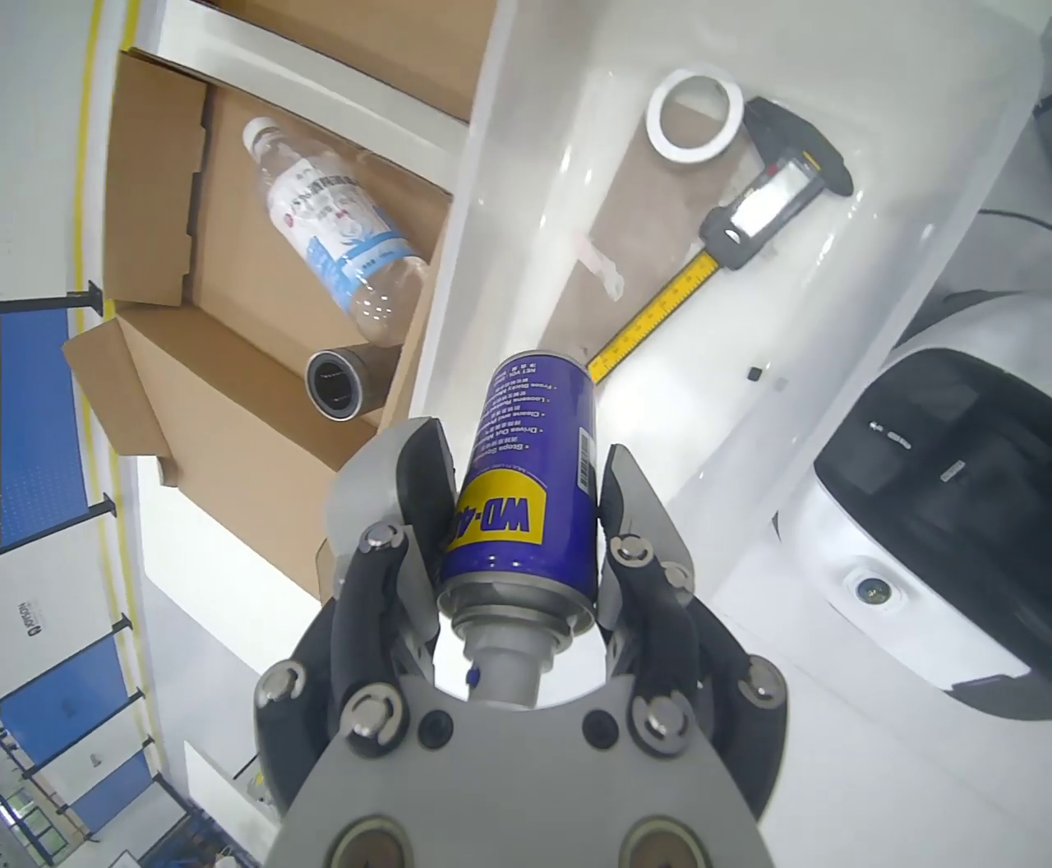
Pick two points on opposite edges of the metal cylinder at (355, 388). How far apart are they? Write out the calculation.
Real size ~ 4.8 cm
Opposite edges: (349, 347), (360, 416)
Size in the image = sqrt((360 - 349)**2 + (416 - 347)**2) = 70 px
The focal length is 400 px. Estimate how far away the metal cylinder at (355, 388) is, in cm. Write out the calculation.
Distance from the camera = focal length * real size / size in the image = 400 * 4.8 / 70 = 27.4 cm
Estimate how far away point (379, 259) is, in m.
0.24
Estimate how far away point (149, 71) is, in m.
0.26
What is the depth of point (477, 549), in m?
0.10
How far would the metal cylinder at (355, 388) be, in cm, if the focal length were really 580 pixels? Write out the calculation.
Distance from the camera = focal length * real size / size in the image = 580 * 4.8 / 70 = 39.8 cm
